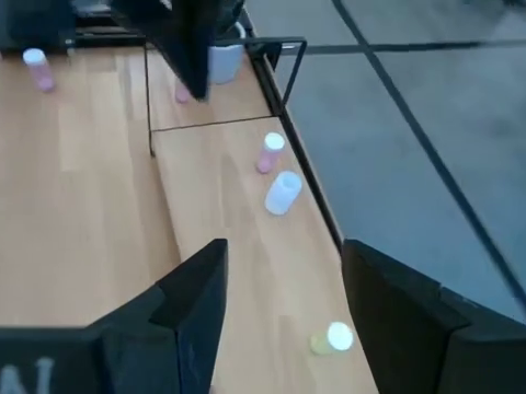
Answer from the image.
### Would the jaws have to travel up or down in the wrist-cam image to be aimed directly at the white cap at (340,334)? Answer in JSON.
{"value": "down"}

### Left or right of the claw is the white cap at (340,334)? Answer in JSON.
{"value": "right"}

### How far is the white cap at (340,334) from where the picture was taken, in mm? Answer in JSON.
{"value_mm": 348}

